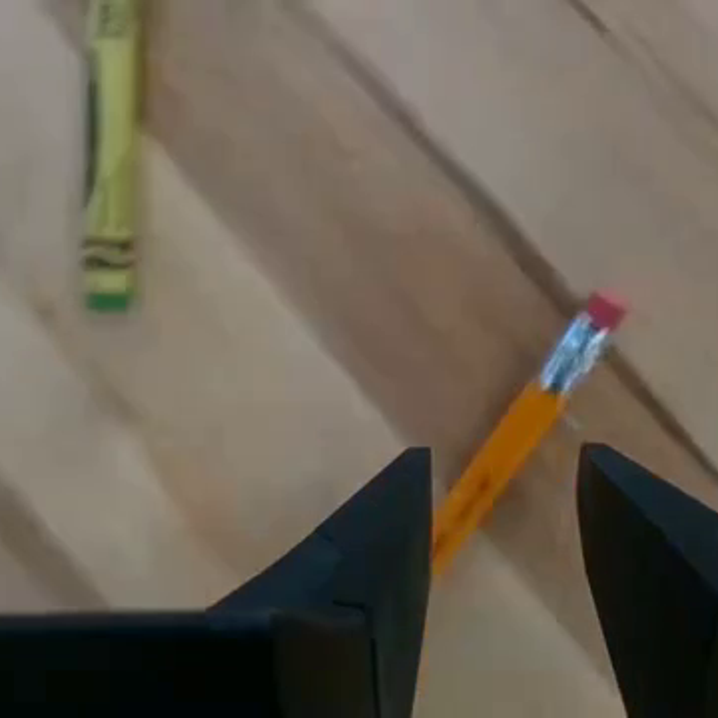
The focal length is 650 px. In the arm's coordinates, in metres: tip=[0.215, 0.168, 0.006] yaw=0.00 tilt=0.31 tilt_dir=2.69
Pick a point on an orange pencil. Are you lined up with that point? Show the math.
Orange pencil: at (509, 439)
Where the gripper would land: (518, 443)
Offset right in the image ≈ -0.002 m
Offset up in the image ≈ 0.001 m
Image right, in the arm's axes = (cos(yaw), sin(yaw)) = (cos(0.00), sin(0.00)) = (1.000, 0.000)
Image up, in the arm's axes = (-sin(yaw), cos(yaw)) = (0.000, 1.000)
Move = offset right × image right + offset up × image up = -0.002 × (1.000, 0.000) + 0.001 × (0.000, 1.000) = (-0.002, 0.001) m
Goal = tip + move = (0.215, 0.168) + (-0.002, 0.001) = (0.213, 0.169) m
Distance to move = √((-0.002)² + 0.001²) = 0.002 m
Lined up (within 0.02 m)? 0.002 < 0.02, so yes
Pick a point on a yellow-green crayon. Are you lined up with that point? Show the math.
Yellow-green crayon: at (108, 160)
Where the gripper would land: (518, 443)
Offset right in the image ≈ -0.086 m
Offset up in the image ≈ 0.052 m
Image right, in the arm's axes = (cos(yaw), sin(yaw)) = (cos(0.00), sin(0.00)) = (1.000, 0.000)
Image up, in the arm's axes = (-sin(yaw), cos(yaw)) = (0.000, 1.000)
Move = offset right × image right + offset up × image up = -0.086 × (1.000, 0.000) + 0.052 × (0.000, 1.000) = (-0.086, 0.052) m
Goal = tip + move = (0.215, 0.168) + (-0.086, 0.052) = (0.129, 0.220) m
Distance to move = √((-0.086)² + 0.052²) = 0.100 m
Lined up (within 0.02 m)? 0.100 ≥ 0.02, so no
